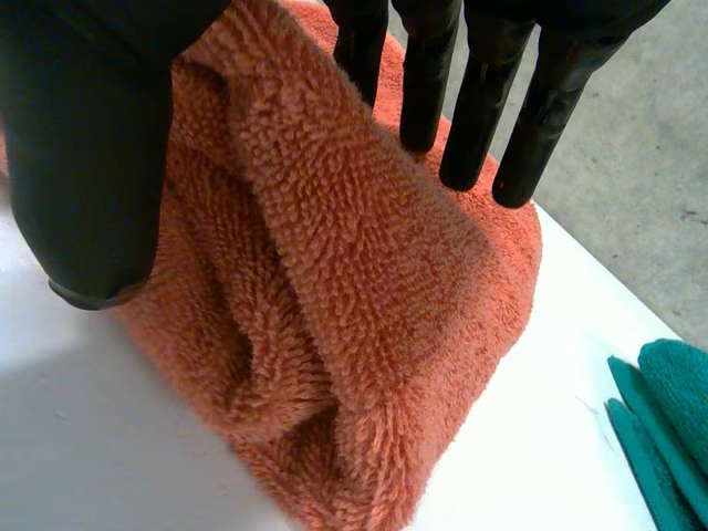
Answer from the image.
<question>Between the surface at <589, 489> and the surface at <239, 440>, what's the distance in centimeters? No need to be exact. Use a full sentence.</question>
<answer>The segment joining the surface at <589, 489> and the surface at <239, 440> has a length of 16 cm.</answer>
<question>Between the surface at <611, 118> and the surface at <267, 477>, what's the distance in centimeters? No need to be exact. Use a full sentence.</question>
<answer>The segment joining the surface at <611, 118> and the surface at <267, 477> has a length of 59 cm.</answer>
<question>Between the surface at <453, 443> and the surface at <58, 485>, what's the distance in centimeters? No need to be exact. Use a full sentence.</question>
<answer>The segment joining the surface at <453, 443> and the surface at <58, 485> has a length of 12 cm.</answer>
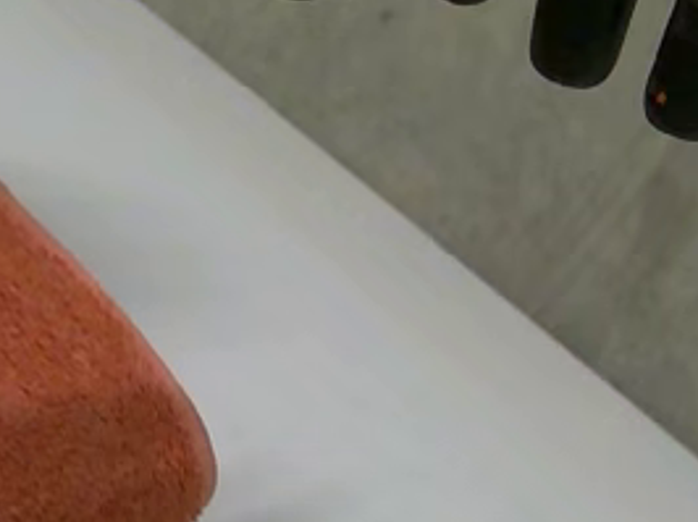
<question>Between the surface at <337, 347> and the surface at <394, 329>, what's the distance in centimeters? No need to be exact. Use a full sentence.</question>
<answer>The segment joining the surface at <337, 347> and the surface at <394, 329> has a length of 7 cm.</answer>
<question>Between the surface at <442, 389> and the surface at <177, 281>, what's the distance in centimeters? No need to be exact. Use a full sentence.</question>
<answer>The segment joining the surface at <442, 389> and the surface at <177, 281> has a length of 14 cm.</answer>
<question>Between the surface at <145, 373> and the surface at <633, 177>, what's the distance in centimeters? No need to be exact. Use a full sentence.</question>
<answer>The segment joining the surface at <145, 373> and the surface at <633, 177> has a length of 48 cm.</answer>
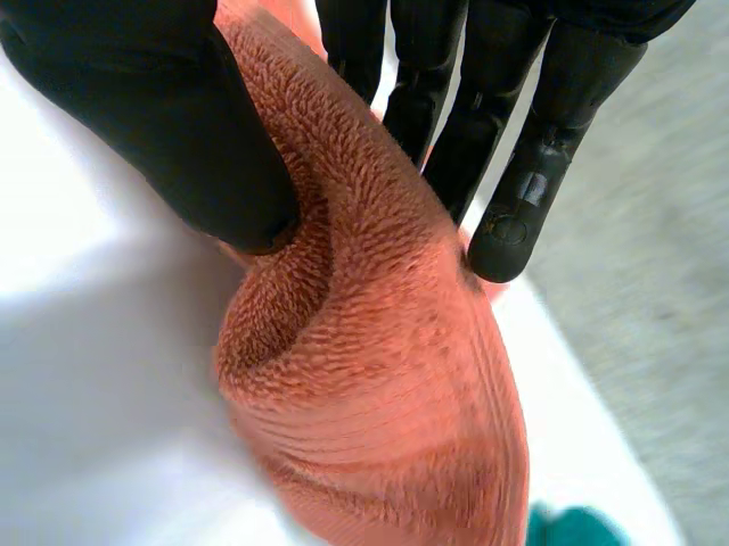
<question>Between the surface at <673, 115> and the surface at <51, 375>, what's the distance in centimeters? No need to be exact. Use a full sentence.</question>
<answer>The segment joining the surface at <673, 115> and the surface at <51, 375> has a length of 52 cm.</answer>
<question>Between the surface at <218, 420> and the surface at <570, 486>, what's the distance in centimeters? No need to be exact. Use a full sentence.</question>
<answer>The segment joining the surface at <218, 420> and the surface at <570, 486> has a length of 31 cm.</answer>
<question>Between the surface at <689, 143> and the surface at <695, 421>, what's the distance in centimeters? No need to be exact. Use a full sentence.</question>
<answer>The segment joining the surface at <689, 143> and the surface at <695, 421> has a length of 28 cm.</answer>
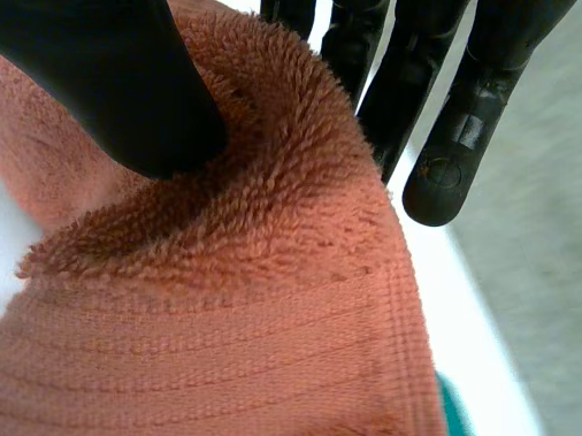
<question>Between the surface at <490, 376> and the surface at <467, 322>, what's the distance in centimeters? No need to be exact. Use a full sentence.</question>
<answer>The segment joining the surface at <490, 376> and the surface at <467, 322> has a length of 8 cm.</answer>
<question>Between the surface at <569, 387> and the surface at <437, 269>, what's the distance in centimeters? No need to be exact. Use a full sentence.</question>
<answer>The segment joining the surface at <569, 387> and the surface at <437, 269> has a length of 24 cm.</answer>
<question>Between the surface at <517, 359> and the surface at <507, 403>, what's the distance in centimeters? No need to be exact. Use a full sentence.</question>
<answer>The segment joining the surface at <517, 359> and the surface at <507, 403> has a length of 7 cm.</answer>
